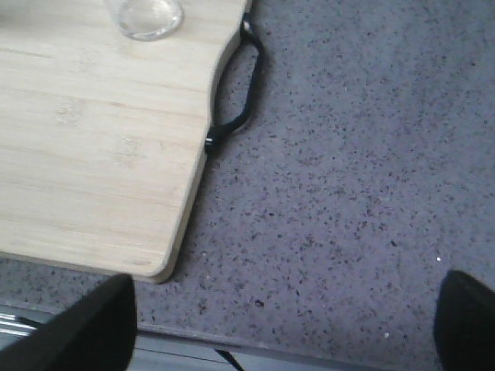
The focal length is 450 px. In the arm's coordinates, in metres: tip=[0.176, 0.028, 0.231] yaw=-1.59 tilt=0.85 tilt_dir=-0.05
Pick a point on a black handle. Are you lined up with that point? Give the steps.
Black handle: at (256, 78)
Where the gripper would land if lowered straight down: (288, 363)
Gap right in the image ≈ -0.017 m
Gap up in the image ≈ 0.173 m
Image right, in the arm's axes = (cos(yaw), sin(yaw)) = (cos(-1.59), sin(-1.59)) = (-0.019, -1.000)
Image up, in the arm's axes = (-sin(yaw), cos(yaw)) = (1.000, -0.019)
Move = gap right × image right + gap up × image up = -0.017 × (-0.019, -1.000) + 0.173 × (1.000, -0.019) = (0.173, 0.014) m
Target = tip + move = (0.176, 0.028) + (0.173, 0.014) = (0.349, 0.042) m
Distance to move = √(0.173² + 0.014²) = 0.174 m
Lined up (within 0.02 m)? 0.174 ≥ 0.02, so no
